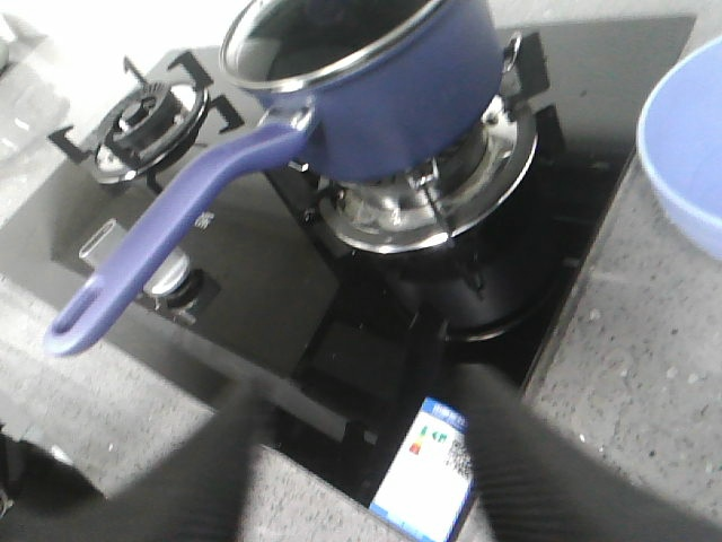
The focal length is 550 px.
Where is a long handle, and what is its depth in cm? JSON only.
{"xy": [269, 147], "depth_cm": 29.6}
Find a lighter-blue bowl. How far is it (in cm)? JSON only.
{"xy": [680, 119], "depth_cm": 30.0}
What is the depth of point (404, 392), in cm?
32.8
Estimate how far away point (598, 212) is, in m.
0.34
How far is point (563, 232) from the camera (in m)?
0.35
